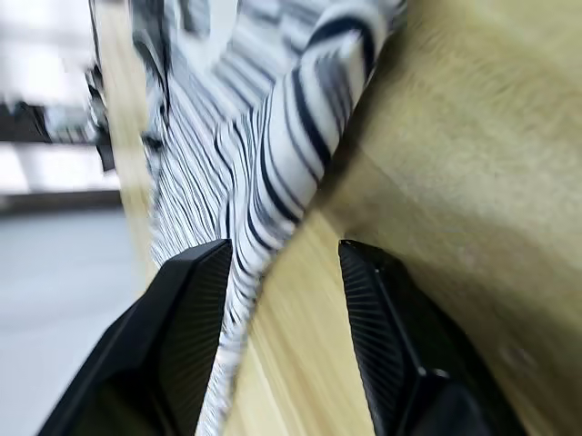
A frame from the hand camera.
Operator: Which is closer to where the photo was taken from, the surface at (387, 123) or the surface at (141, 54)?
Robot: The surface at (387, 123).
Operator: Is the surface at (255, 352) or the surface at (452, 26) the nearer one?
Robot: The surface at (452, 26).
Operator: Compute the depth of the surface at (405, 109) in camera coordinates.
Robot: About 7.4 cm.
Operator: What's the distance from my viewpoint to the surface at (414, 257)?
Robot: About 7.7 cm.
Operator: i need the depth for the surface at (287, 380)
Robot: About 13.9 cm.
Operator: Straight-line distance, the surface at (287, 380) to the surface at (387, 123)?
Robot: About 12.5 cm.
